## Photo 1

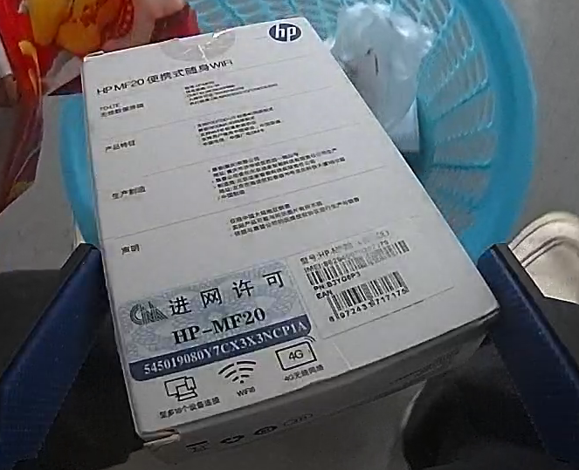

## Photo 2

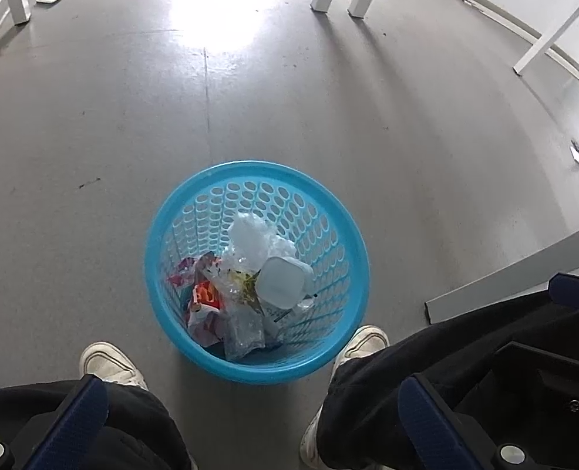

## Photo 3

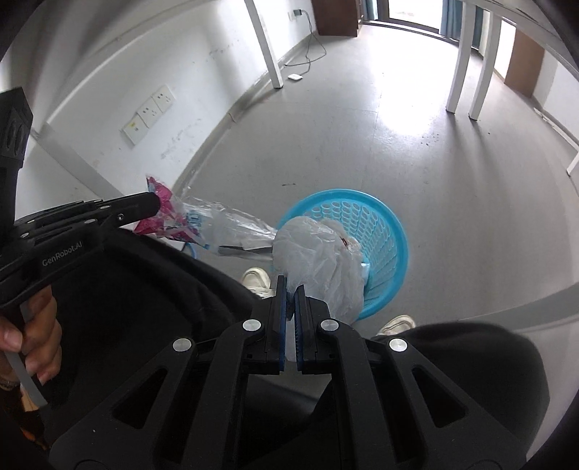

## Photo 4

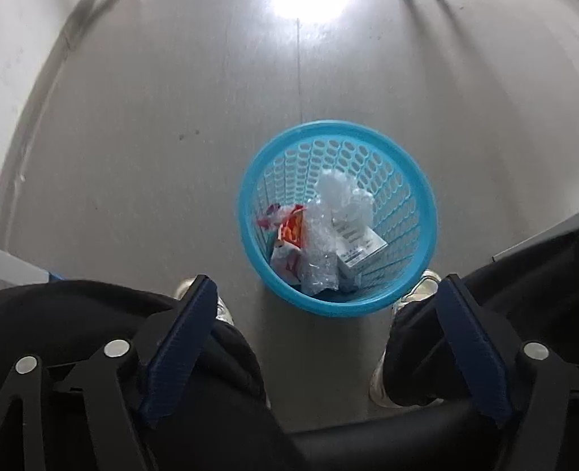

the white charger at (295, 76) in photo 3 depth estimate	120.4 cm
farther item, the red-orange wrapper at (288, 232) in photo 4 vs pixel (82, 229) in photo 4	Pixel (82, 229) in photo 4
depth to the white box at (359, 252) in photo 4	53.1 cm
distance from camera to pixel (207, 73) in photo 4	81.9 cm
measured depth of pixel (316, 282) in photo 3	13.3 cm
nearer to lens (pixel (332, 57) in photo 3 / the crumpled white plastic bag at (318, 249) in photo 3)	The crumpled white plastic bag at (318, 249) in photo 3
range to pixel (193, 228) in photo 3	18.6 cm
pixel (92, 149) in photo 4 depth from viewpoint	72.7 cm
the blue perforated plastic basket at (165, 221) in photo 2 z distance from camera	40.9 cm
